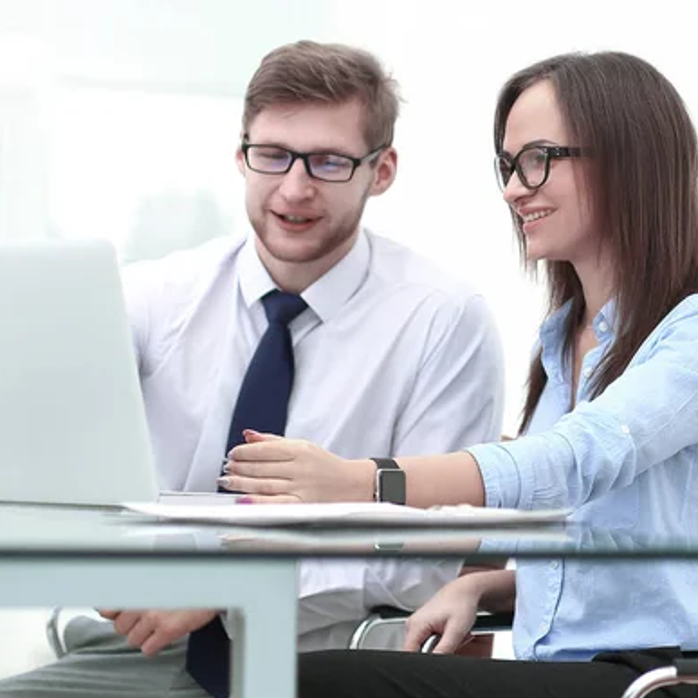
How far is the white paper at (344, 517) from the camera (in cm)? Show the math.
Edge pixels: (140, 515), (567, 515)
Physical size ≈ 27.9 cm
Size in the image = 567 - 140 = 427 px
Focal length ≈ 2740 px
Distance = focal length × physical size / size in the image = 2740 × 27.9 / 427 = 179.0 cm
